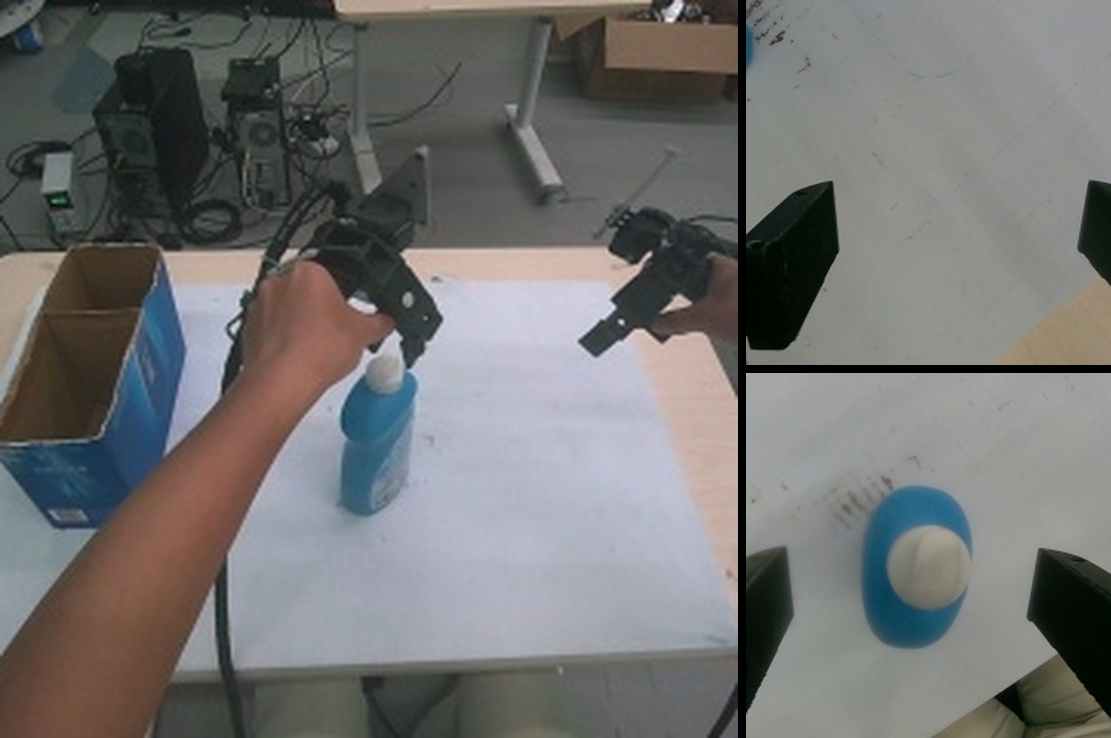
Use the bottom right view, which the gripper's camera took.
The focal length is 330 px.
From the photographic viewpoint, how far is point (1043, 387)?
32.7 centimetres

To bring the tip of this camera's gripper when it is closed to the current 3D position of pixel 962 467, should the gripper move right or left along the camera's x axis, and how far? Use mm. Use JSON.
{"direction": "right", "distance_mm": 39}

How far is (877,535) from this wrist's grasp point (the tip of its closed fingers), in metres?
0.042

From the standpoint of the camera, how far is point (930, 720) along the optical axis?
13.30 inches

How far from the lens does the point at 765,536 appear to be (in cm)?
28.9

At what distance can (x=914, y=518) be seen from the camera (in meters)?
0.145

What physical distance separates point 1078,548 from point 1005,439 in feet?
0.425

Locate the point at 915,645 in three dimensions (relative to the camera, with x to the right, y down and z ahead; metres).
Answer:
(-0.007, 0.045, 0.167)

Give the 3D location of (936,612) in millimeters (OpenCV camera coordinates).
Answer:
(3, 25, 149)

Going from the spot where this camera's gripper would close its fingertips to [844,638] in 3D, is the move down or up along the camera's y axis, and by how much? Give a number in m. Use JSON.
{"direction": "down", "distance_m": 0.073}

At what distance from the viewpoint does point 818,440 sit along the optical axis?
0.953 feet

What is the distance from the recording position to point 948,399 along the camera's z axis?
311 mm

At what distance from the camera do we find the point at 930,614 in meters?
0.148

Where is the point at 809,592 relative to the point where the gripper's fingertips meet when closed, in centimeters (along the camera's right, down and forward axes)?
(-10.6, 2.8, 18.8)

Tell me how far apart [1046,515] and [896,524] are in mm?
234

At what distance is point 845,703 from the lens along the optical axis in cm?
31.9

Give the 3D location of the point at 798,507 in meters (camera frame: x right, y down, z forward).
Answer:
(-0.121, -0.045, 0.292)

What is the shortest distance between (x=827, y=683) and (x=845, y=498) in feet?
0.597

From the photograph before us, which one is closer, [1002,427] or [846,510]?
[846,510]

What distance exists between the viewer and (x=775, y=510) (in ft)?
0.946

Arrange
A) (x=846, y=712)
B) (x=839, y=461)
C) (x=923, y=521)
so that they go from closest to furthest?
(x=923, y=521), (x=839, y=461), (x=846, y=712)

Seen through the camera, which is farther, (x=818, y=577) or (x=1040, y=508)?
(x=1040, y=508)

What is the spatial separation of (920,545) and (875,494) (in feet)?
0.655

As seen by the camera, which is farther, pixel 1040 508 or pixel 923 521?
pixel 1040 508

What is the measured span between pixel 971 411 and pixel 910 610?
0.238 metres

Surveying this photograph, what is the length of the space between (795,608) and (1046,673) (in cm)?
39.6

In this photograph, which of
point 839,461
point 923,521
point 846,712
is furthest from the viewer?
point 846,712
